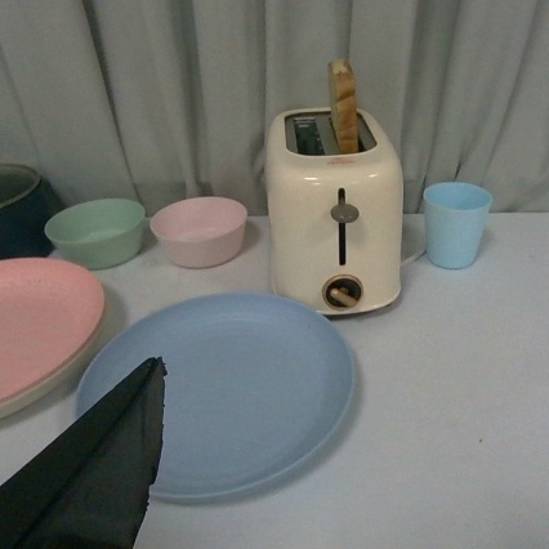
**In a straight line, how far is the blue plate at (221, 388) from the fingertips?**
0.365 meters

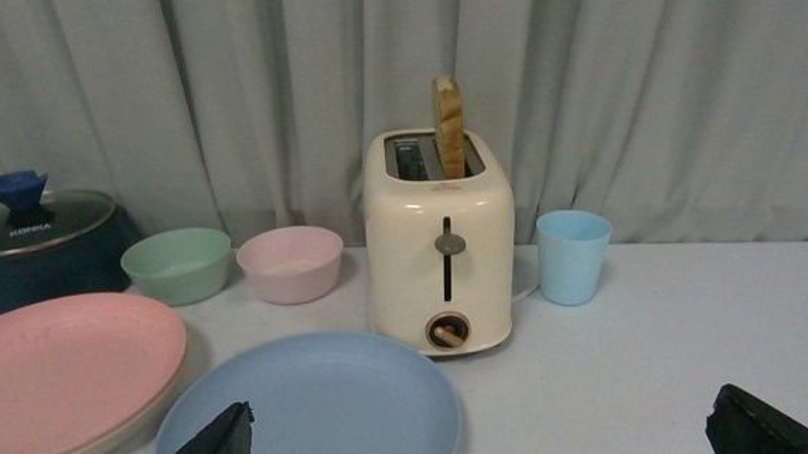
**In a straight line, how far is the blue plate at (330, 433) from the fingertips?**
0.365 meters

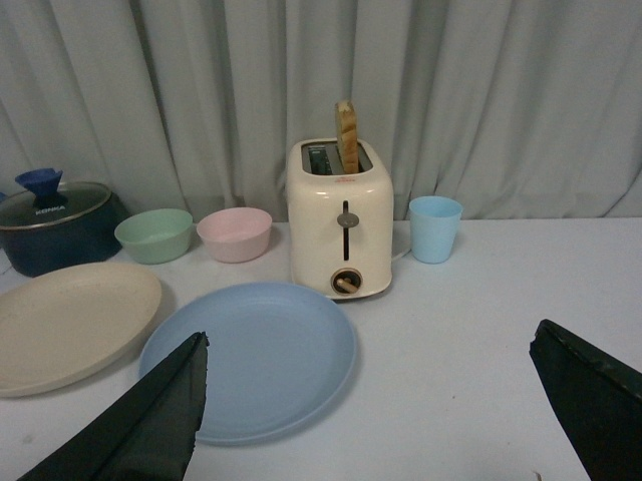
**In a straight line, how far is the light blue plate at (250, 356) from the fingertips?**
0.365 meters

